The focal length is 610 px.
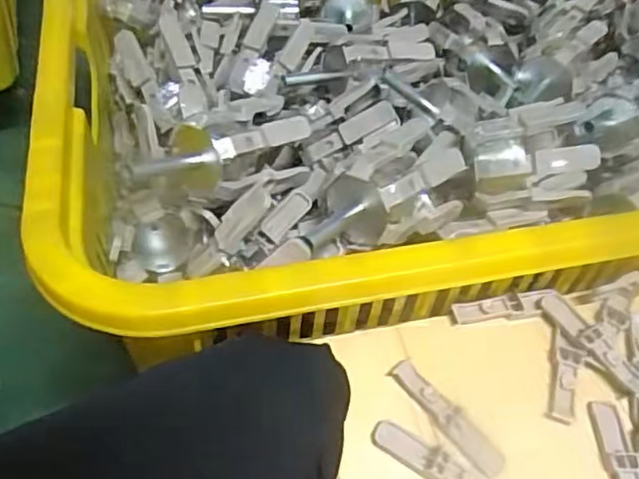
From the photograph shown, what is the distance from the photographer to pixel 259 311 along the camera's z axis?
15.10 inches

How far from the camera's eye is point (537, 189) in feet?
1.704

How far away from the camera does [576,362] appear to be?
0.470 meters

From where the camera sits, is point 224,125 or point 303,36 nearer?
point 224,125

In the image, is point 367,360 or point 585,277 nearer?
point 367,360

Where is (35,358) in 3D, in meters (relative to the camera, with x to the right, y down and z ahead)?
(-0.362, 0.151, 0.790)

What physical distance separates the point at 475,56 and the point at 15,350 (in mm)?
675

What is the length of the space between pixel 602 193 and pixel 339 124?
0.811 ft

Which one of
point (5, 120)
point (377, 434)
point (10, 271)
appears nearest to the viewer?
point (377, 434)

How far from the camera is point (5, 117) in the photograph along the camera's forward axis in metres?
1.019

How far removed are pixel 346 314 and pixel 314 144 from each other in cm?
17.9

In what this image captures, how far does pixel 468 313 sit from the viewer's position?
500 millimetres

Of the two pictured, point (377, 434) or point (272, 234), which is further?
point (272, 234)

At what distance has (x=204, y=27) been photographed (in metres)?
0.675

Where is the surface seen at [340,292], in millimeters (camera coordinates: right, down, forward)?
(14, 33, 393)

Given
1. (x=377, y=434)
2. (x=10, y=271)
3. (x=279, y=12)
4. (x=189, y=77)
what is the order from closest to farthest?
(x=377, y=434) → (x=189, y=77) → (x=279, y=12) → (x=10, y=271)

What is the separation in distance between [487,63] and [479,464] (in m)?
0.460

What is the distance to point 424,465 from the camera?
41.7 centimetres

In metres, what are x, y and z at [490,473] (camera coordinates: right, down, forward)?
(0.118, 0.159, 0.421)

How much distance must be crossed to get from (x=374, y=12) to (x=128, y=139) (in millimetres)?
343

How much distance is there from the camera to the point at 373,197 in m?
0.481

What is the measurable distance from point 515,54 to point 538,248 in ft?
1.140

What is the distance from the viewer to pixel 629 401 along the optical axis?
1.520 feet
